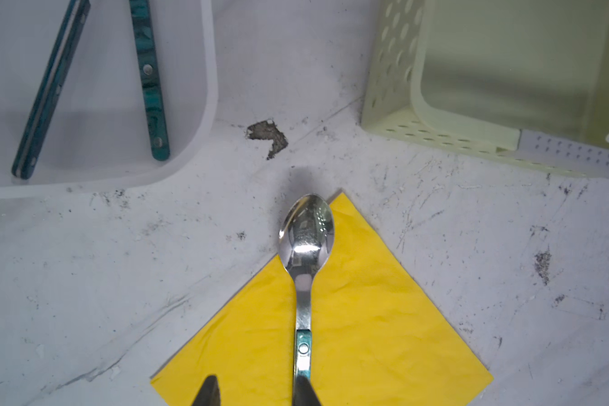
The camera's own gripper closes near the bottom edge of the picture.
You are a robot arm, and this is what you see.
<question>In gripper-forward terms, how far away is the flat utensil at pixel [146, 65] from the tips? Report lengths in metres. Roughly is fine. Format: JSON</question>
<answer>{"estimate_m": 0.17}</answer>
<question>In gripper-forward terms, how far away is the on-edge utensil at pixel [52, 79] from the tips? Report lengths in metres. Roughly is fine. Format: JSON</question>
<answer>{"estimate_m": 0.15}</answer>
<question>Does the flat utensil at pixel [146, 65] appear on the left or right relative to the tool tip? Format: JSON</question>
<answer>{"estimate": "left"}</answer>
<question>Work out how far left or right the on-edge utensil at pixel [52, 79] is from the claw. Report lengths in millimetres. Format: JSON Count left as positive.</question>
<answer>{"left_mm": 127}</answer>
